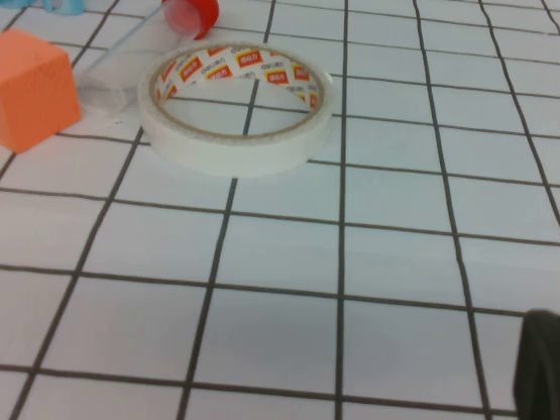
Edge to edge, the tape roll spans 9 cm.
